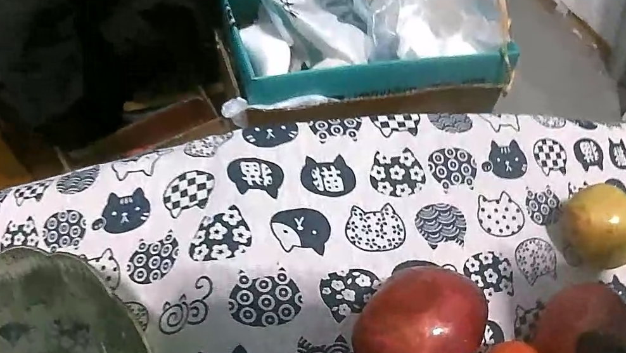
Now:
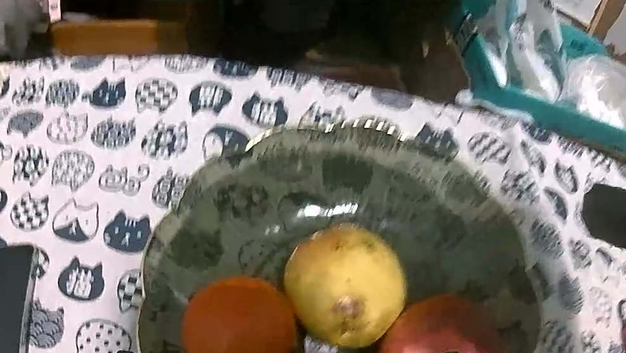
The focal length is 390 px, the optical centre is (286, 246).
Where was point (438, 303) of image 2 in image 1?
out of view
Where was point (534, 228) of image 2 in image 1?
[240, 287]
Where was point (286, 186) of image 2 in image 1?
out of view
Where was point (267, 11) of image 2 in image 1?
[18, 108]
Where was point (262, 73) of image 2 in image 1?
out of view
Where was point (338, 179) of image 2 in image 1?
[31, 300]
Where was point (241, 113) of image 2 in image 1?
out of view
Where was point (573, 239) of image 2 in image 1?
[338, 273]
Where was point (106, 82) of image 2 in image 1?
out of view
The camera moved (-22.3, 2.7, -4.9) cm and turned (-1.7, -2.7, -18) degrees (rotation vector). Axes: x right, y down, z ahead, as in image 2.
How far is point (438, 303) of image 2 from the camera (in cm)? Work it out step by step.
Same point in image 1: out of view, so can't triangulate
Estimated depth ≈ 20.1 cm
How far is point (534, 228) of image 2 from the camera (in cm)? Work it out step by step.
Same point in image 1: (240, 287)
Lens distortion: too large to triangulate
Estimated depth ≈ 26.7 cm
